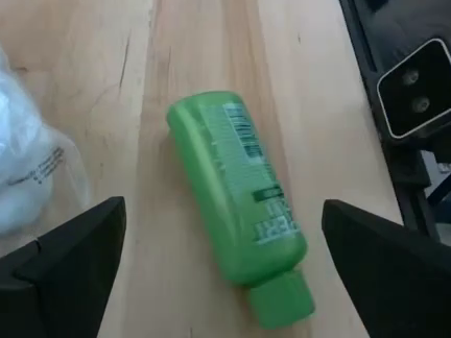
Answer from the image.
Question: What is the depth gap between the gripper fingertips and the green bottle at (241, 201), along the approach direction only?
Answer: About 0.7 in

